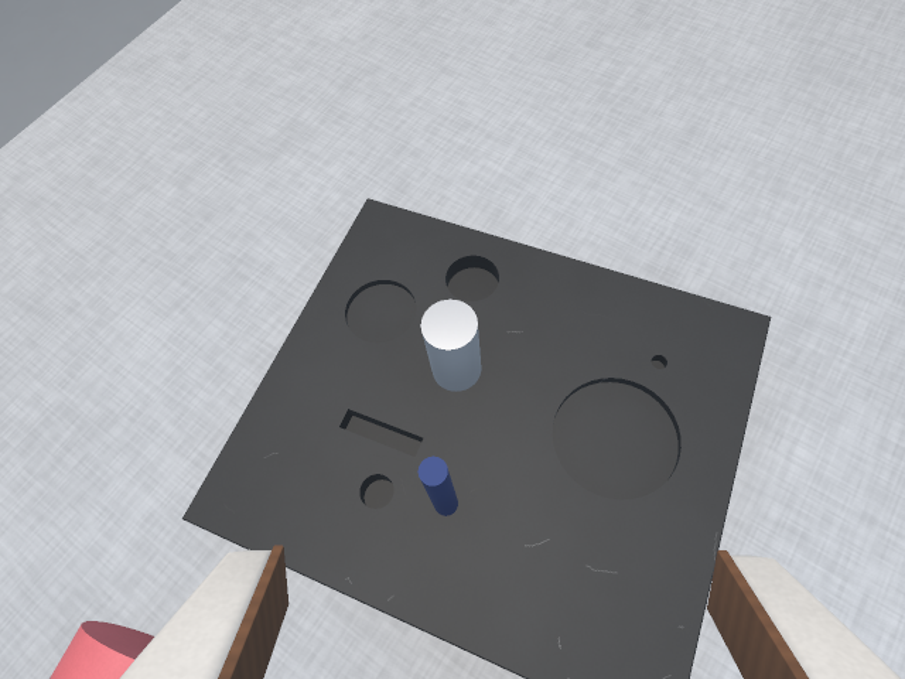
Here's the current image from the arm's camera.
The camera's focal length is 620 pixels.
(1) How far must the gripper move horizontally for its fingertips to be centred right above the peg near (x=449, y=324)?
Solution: about 83 millimetres
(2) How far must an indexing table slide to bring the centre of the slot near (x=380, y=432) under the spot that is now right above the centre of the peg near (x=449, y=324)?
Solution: about 36 millimetres
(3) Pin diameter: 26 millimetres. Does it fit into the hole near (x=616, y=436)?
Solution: yes
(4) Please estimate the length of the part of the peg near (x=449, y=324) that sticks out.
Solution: about 35 millimetres
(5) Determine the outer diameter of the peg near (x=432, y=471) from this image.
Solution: about 8 millimetres
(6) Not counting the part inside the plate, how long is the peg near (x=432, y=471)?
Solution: about 42 millimetres
